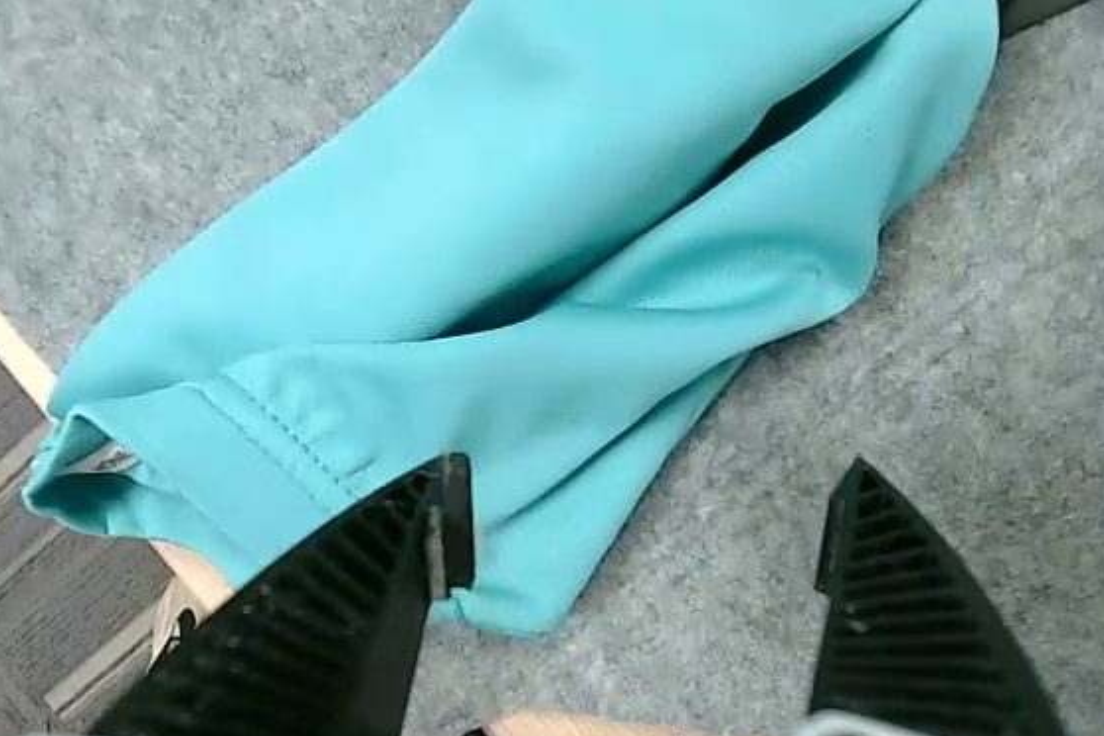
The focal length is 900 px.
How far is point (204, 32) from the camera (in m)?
0.24
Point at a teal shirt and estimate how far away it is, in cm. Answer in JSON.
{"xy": [588, 167], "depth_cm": 16.9}
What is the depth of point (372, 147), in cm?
20.4
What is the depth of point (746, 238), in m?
0.19
